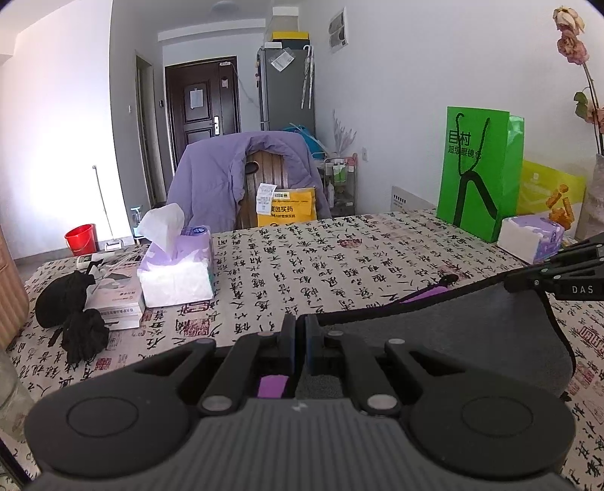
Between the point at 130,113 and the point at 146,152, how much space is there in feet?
3.08

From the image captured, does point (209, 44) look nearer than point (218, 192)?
No

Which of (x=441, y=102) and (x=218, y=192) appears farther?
(x=441, y=102)

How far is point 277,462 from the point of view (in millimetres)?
41

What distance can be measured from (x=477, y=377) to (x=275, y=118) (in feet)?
10.26

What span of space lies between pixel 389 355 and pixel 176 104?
497.7cm

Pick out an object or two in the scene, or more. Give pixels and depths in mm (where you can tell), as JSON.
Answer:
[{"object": "towel", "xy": [453, 332]}, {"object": "tissue pack", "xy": [177, 264], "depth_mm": 343}, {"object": "table", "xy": [339, 257], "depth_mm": 477}, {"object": "green bag", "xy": [479, 170], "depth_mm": 487}, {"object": "purple jacket", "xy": [226, 177], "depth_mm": 915}]

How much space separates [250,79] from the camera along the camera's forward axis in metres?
3.96

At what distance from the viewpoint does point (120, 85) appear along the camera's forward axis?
203.3 cm

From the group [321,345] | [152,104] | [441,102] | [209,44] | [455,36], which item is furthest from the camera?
[209,44]

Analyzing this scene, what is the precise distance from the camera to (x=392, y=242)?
518 millimetres

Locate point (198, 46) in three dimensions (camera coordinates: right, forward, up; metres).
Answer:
(-1.656, 3.478, 3.330)

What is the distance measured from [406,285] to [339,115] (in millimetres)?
2187

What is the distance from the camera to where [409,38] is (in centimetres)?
105.5

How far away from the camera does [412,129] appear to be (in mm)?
1291

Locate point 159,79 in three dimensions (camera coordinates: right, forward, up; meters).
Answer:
(-2.225, 3.444, 2.724)

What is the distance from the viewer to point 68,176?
2.00 m

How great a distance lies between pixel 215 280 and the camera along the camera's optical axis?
425mm
